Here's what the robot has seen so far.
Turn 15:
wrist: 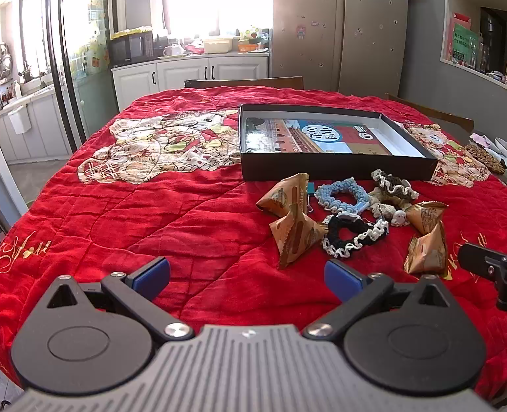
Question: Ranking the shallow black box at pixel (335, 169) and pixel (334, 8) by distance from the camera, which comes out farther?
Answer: In this photo, of the shallow black box at pixel (335, 169) and pixel (334, 8), the more distant one is pixel (334, 8).

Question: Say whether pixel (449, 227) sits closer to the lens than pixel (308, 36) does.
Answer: Yes

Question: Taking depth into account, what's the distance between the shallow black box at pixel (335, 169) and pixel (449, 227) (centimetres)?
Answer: The distance separating the shallow black box at pixel (335, 169) and pixel (449, 227) is roughly 18.3 centimeters.

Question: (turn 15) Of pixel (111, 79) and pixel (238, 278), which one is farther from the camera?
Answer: Comparing pixel (111, 79) and pixel (238, 278), the more distant object is pixel (111, 79).

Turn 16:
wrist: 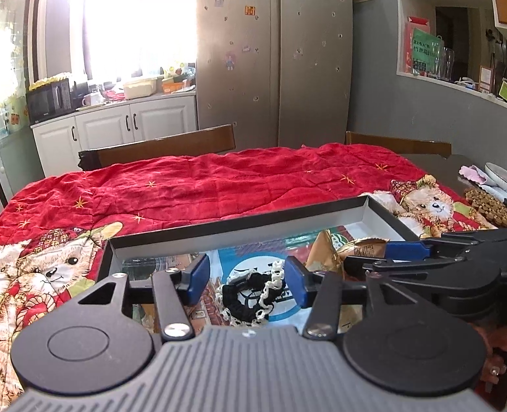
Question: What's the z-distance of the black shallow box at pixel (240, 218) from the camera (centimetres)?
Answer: Seen from the camera, the black shallow box at pixel (240, 218) lies at a depth of 25.9 centimeters.

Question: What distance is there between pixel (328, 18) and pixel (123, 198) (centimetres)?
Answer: Going straight from pixel (328, 18) to pixel (123, 198) covers 141.0 centimeters.

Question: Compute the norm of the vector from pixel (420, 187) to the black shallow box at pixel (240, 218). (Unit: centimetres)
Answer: A string stretched from pixel (420, 187) to the black shallow box at pixel (240, 218) would measure 37.4 centimeters.

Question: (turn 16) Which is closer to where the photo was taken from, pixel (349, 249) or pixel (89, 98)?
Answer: Between pixel (89, 98) and pixel (349, 249), the nearer to the camera turns out to be pixel (349, 249).

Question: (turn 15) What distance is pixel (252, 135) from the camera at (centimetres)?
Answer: From the look of it, pixel (252, 135) is 41.9 centimeters from the camera.

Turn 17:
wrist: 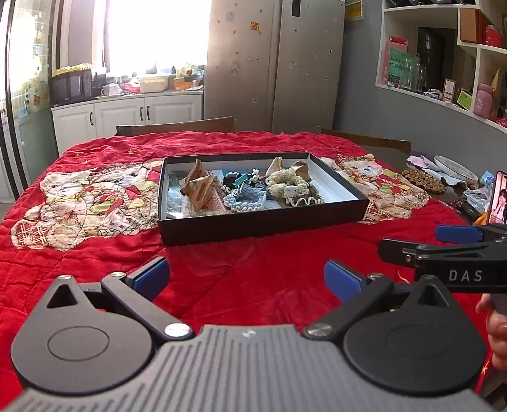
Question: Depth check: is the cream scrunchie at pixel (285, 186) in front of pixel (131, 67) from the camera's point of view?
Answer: Yes

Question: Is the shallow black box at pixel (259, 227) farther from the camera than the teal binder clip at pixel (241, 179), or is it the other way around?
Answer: Of the shallow black box at pixel (259, 227) and the teal binder clip at pixel (241, 179), the one sitting further away is the teal binder clip.

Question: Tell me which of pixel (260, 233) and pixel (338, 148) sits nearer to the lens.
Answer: In the comparison between pixel (260, 233) and pixel (338, 148), the closer to the camera is pixel (260, 233).

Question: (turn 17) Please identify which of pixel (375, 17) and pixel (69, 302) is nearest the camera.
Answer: For pixel (375, 17) versus pixel (69, 302), closer to the camera is pixel (69, 302).

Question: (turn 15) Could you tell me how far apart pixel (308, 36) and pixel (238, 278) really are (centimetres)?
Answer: The vector from pixel (308, 36) to pixel (238, 278) has a length of 153.5 centimeters.

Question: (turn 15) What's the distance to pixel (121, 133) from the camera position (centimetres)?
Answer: From where the picture was taken, pixel (121, 133) is about 46.2 centimeters away.

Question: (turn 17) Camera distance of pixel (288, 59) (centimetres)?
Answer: The camera is separated from pixel (288, 59) by 137.2 centimeters.

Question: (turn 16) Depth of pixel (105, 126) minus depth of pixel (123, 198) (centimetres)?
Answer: From the viewpoint, pixel (105, 126) is farther than pixel (123, 198) by approximately 105.8 centimeters.

